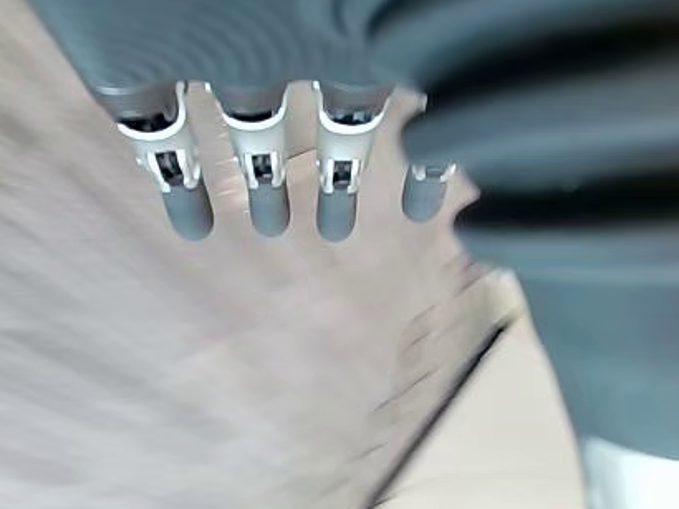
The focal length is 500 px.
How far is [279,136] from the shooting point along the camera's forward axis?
0.510ft

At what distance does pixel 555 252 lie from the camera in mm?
73

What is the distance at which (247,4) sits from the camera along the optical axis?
7.0cm

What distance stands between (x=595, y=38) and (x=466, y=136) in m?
0.017

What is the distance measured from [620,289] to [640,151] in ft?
0.080

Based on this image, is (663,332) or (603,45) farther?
(663,332)

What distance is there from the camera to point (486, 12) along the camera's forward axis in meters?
0.056

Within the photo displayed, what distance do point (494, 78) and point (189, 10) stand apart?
43mm

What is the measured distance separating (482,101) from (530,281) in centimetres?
3.5

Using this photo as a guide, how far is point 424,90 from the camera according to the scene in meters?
0.071

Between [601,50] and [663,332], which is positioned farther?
[663,332]

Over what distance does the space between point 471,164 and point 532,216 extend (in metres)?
0.014

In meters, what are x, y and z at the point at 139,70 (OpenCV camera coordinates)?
(-0.035, -0.032, 0.086)

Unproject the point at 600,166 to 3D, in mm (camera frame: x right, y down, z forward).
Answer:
(31, -10, 64)

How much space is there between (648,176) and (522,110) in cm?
1.8

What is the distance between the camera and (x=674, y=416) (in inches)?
3.31

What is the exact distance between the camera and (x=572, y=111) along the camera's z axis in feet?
0.187

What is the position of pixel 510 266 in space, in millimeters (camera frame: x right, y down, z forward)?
(26, 2, 81)

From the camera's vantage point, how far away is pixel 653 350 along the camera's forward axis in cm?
7.9

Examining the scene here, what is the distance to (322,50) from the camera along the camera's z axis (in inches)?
3.07
